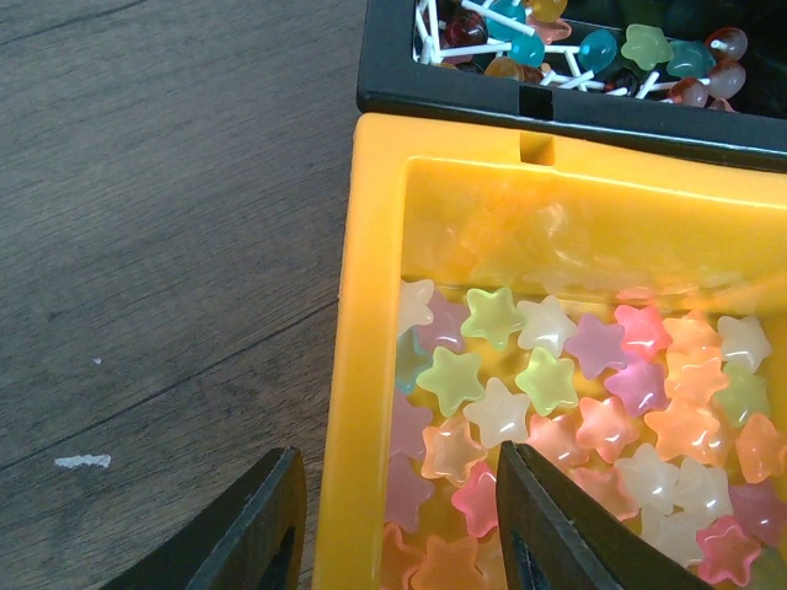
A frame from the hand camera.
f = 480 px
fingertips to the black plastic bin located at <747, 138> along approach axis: 3.3 cm
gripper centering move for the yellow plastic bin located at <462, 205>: right by 1.4 cm, up by 4.5 cm
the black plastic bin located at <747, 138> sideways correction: right by 7.2 cm
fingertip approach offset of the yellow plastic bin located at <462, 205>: 3.4 cm
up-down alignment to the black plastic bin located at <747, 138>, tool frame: up by 6.0 cm
